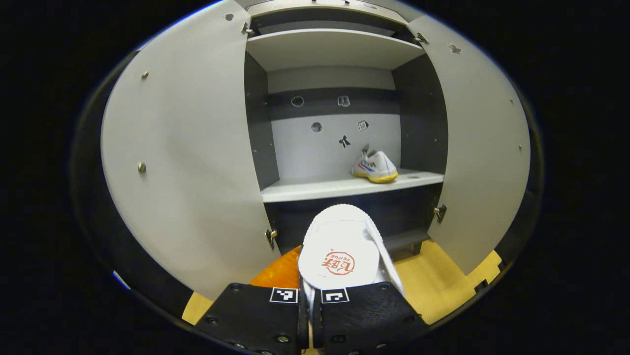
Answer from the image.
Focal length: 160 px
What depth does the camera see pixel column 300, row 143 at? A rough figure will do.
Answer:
around 47cm
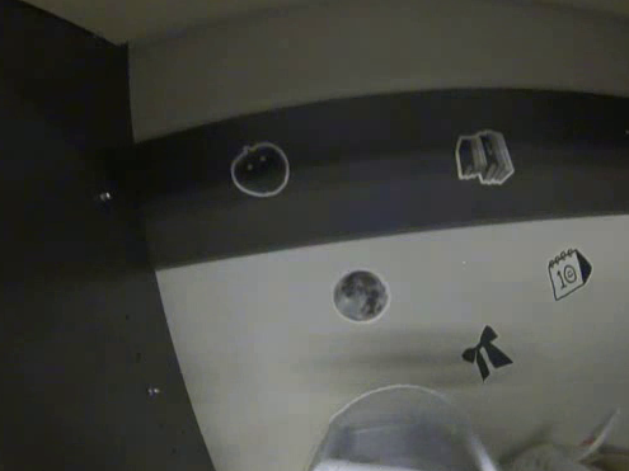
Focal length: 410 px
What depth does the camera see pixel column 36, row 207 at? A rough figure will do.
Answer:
around 19cm
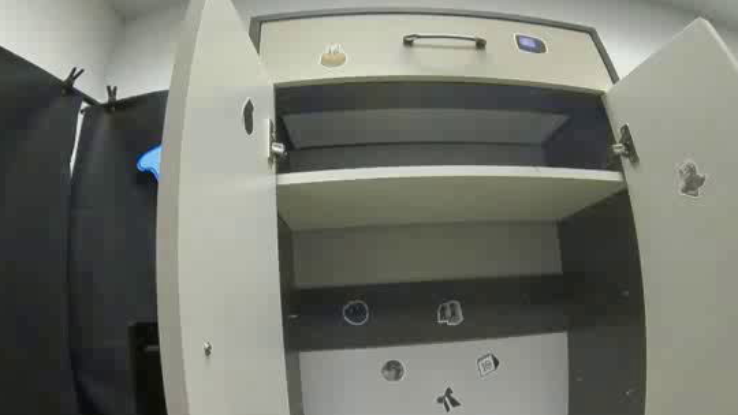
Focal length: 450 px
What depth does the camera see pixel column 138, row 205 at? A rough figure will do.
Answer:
around 88cm
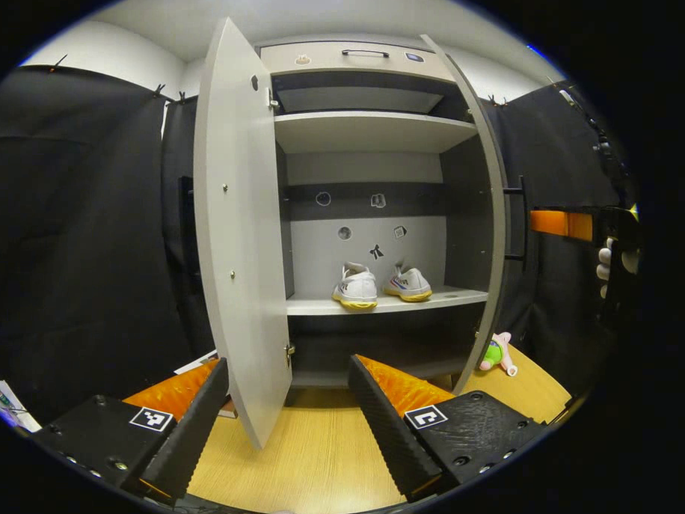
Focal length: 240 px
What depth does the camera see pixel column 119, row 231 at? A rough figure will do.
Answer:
around 55cm
